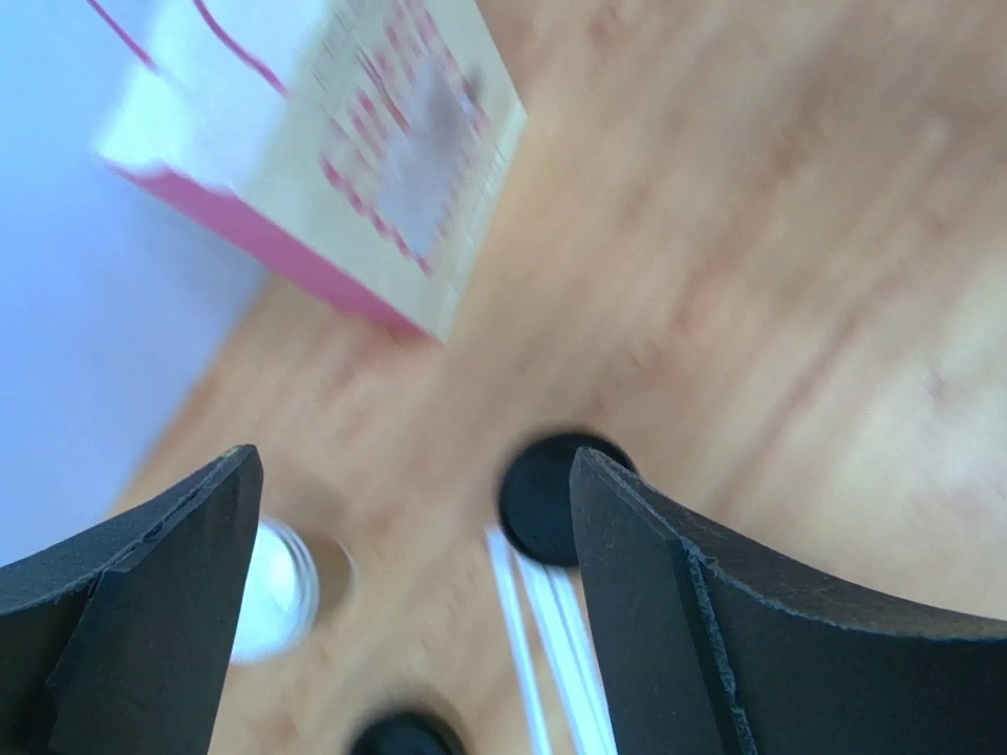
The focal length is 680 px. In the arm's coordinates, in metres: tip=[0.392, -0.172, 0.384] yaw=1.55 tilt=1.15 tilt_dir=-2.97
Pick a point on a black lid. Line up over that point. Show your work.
Black lid: pixel (533, 491)
Where the gripper would land: (632, 526)
Error right in the image: about -0.043 m
Error up in the image: about 0.018 m
Image right, in the arm's axes = (cos(yaw), sin(yaw)) = (cos(1.55), sin(1.55)) = (0.021, 1.000)
Image up, in the arm's axes = (-sin(yaw), cos(yaw)) = (-1.000, 0.021)
Move = error right * image right + error up * image up = -0.043 * (0.021, 1.000) + 0.018 * (-1.000, 0.021) = (-0.019, -0.043) m
New position = tip + move = (0.392, -0.172) + (-0.019, -0.043) = (0.373, -0.215) m
Distance to move = sqrt((-0.019)^2 + (-0.043)^2) = 0.047 m
Already lined up (within 0.02 m)? 0.047 >= 0.02, so no
